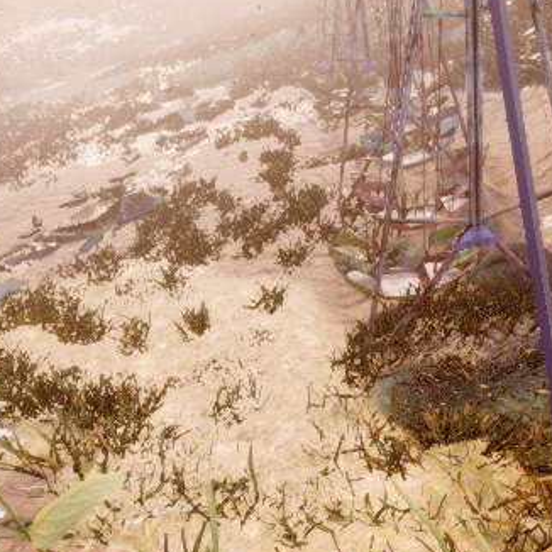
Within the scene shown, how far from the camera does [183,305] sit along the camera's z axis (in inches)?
417

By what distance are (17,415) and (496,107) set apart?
51.0ft

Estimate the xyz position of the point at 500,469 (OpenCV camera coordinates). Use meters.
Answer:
(2.36, 2.09, 5.86)

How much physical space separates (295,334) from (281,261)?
88.0 inches

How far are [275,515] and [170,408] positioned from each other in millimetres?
2457

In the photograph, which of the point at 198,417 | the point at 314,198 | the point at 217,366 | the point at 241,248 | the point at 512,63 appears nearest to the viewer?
the point at 512,63

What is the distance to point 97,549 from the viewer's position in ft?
17.6

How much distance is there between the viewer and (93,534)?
5529 millimetres

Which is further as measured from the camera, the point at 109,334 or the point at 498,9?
the point at 109,334

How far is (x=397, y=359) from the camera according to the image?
7.54 meters

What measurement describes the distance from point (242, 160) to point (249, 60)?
20777mm

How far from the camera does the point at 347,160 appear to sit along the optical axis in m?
15.6

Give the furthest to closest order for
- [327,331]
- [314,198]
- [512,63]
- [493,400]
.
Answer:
[314,198] → [327,331] → [493,400] → [512,63]

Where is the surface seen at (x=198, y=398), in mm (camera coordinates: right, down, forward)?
(-1162, 1841, 7800)

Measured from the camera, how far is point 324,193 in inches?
536

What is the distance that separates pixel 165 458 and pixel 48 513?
4201 millimetres

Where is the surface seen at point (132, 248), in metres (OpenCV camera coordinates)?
(-3.59, -0.64, 13.28)

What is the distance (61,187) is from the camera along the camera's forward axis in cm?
2021

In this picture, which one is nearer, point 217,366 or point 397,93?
point 217,366

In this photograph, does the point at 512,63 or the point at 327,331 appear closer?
the point at 512,63

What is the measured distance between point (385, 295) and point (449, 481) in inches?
162

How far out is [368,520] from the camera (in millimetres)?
5412

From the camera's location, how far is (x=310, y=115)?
22158 mm
